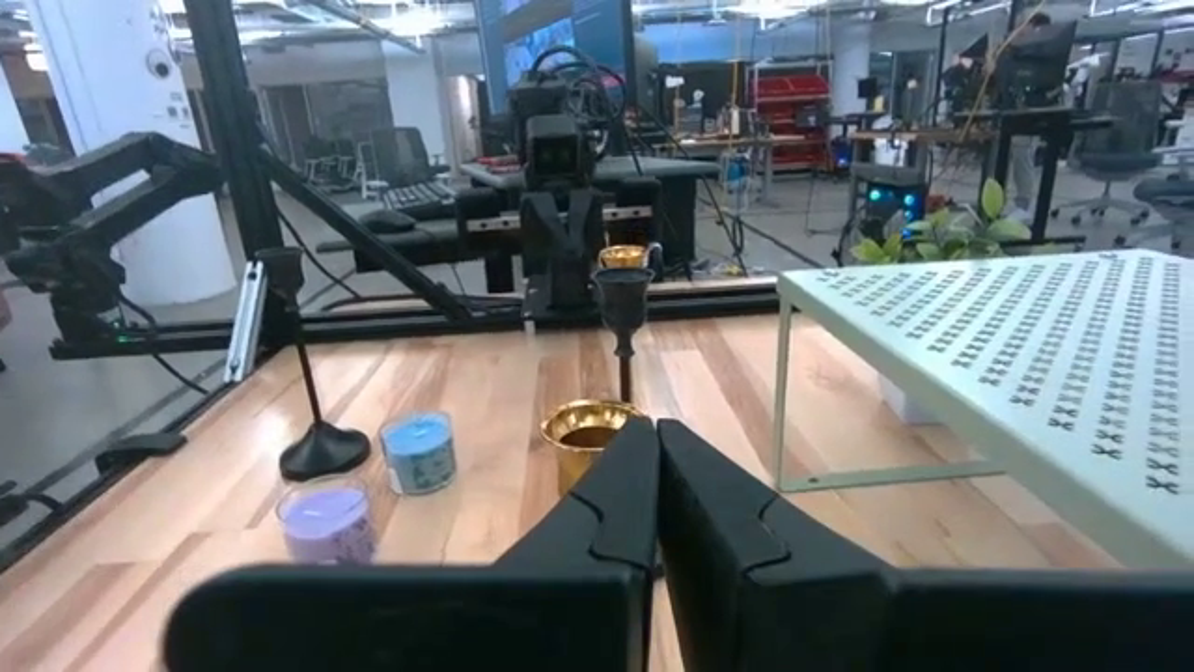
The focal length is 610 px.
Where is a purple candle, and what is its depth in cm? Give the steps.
Location: (321, 506)
Edge pixels: (280, 520), (368, 520)
Apparent size = 368 - 280 = 88 px
True size ≈ 5.0 cm
Distance from the camera = focal length × true size / apparent size = 610 × 5.0 / 88 = 34.7 cm
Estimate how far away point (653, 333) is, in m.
0.72
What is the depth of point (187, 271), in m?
3.33
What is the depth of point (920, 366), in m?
0.22
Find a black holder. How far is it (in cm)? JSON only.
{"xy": [329, 450], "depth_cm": 46.3}
